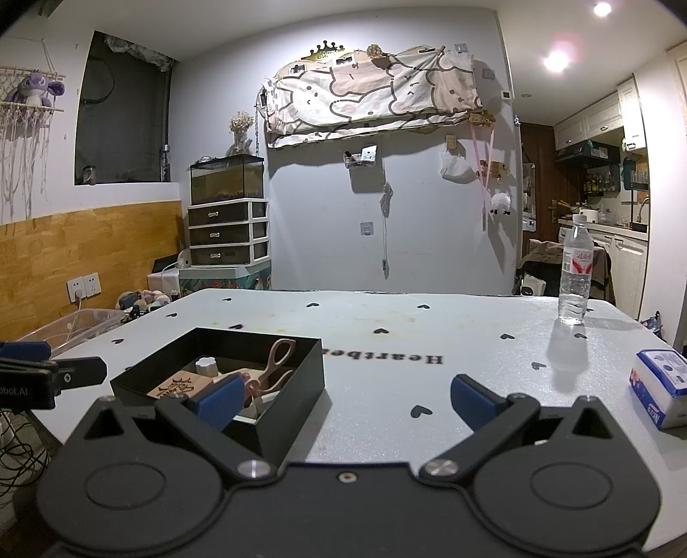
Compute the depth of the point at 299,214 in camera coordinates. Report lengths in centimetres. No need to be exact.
~143 centimetres.

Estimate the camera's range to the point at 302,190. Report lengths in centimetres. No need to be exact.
~139 centimetres.

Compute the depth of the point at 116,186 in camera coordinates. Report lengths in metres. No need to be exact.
~1.09 metres.

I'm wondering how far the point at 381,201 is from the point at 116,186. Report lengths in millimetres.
~1217 millimetres.

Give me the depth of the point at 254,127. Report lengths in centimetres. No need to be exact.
~133 centimetres.

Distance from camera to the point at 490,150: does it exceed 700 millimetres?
Yes.

